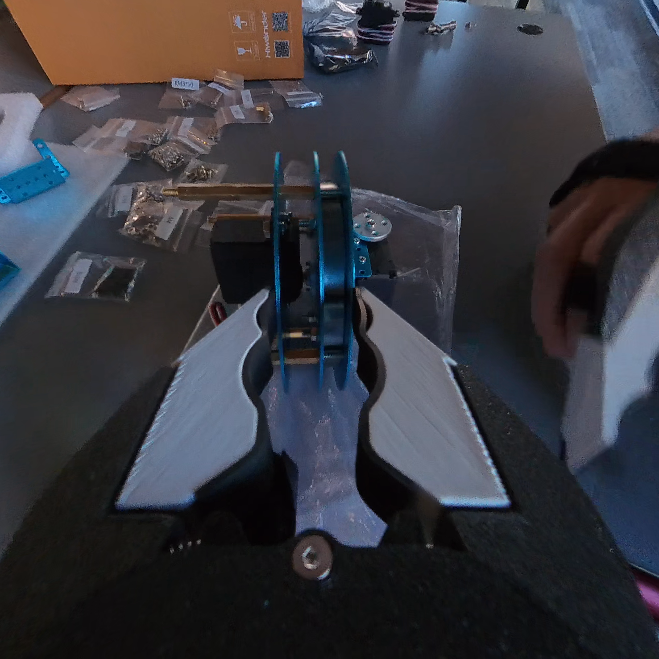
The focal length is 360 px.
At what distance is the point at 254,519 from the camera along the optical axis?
0.182m

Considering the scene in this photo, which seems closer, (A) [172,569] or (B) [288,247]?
(A) [172,569]

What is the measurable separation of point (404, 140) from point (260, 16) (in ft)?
0.643

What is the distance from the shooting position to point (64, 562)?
5.3 centimetres

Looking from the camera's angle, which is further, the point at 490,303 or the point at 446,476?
the point at 490,303

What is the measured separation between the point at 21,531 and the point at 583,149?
1.589 feet

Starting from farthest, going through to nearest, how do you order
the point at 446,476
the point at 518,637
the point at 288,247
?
1. the point at 288,247
2. the point at 446,476
3. the point at 518,637

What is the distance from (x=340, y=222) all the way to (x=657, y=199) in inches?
4.90

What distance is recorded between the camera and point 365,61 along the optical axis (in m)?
0.431

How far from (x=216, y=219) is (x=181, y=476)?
0.391ft

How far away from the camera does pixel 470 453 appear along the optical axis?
0.073 m

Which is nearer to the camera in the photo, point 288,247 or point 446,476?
point 446,476

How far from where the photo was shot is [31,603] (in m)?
0.049

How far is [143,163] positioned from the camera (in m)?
0.327

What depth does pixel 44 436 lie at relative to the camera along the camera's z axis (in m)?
0.199

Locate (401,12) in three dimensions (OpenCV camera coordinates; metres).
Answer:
(0.106, -0.473, 0.533)

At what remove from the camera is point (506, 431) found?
77mm

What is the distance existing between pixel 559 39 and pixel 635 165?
1.616 feet

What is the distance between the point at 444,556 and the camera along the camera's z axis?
0.053 meters

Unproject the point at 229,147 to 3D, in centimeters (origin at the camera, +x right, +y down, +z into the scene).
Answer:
(-9.8, -17.7, 34.3)

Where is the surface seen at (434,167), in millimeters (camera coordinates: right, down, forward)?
(98, -153, 340)

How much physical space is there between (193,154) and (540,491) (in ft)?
1.218

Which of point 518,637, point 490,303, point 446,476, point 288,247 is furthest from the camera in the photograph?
point 490,303
